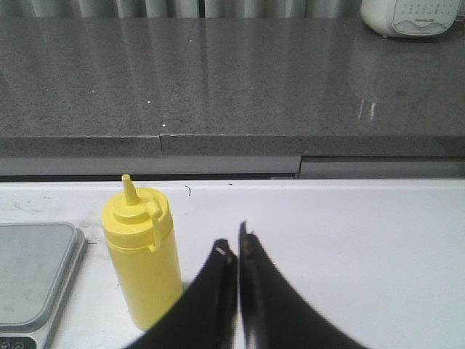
Does the bottle at (136, 216) lie within pixel columns 0 to width / 2?
[A] no [B] yes
B
If the scale at (41, 254) were shoved to the right across the picture, would it head toward the edge or the middle?
[A] the middle [B] the edge
A
